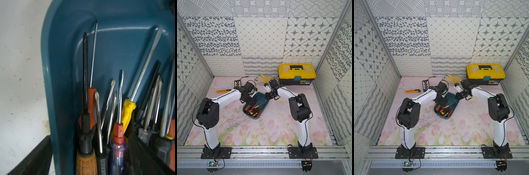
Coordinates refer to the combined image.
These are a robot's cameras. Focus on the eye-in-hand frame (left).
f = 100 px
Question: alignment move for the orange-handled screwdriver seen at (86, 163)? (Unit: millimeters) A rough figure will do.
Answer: left 5 / down 12

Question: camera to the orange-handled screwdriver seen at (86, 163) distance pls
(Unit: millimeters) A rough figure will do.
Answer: 89

